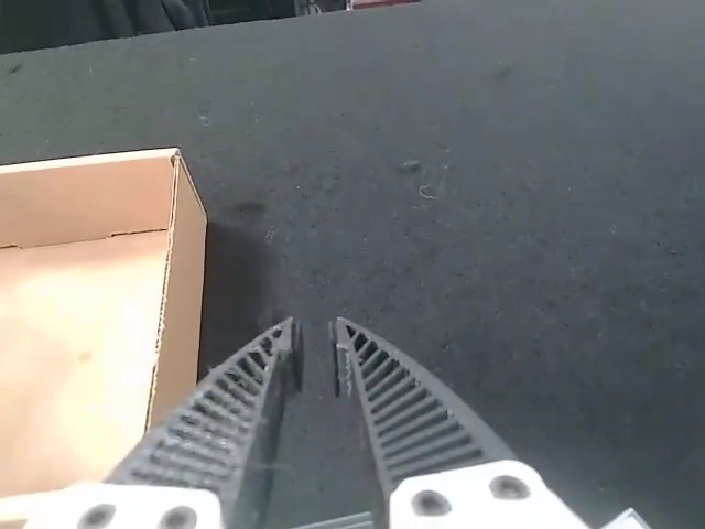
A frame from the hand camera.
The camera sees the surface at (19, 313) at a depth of 25.3 cm.
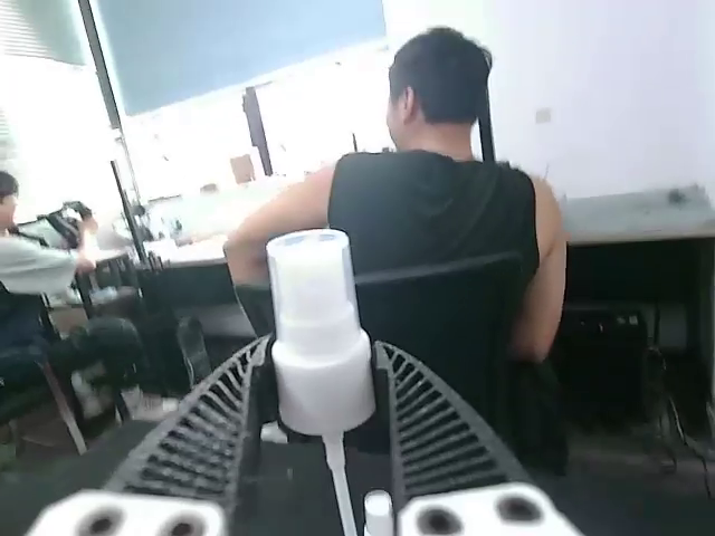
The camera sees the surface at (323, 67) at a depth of 184.1 cm.
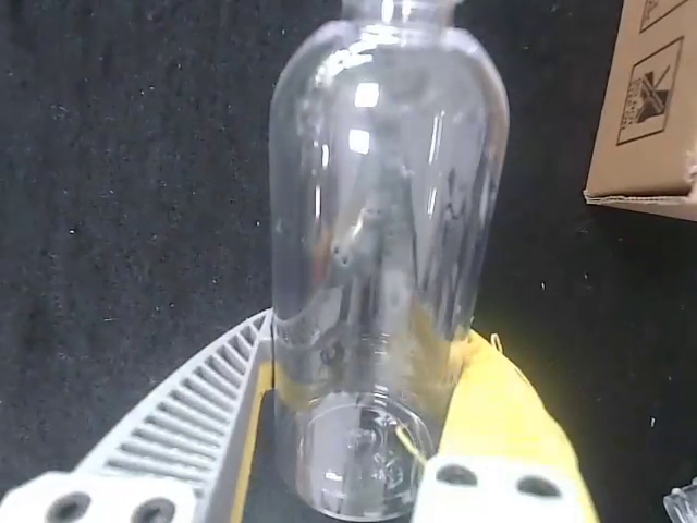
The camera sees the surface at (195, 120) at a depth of 16.4 cm.
